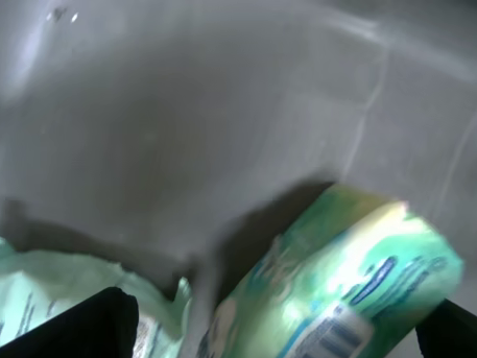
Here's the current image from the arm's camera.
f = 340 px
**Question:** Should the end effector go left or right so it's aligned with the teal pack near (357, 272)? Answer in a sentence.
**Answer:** From the hand's current position, the teal pack near (357, 272) is to the right.

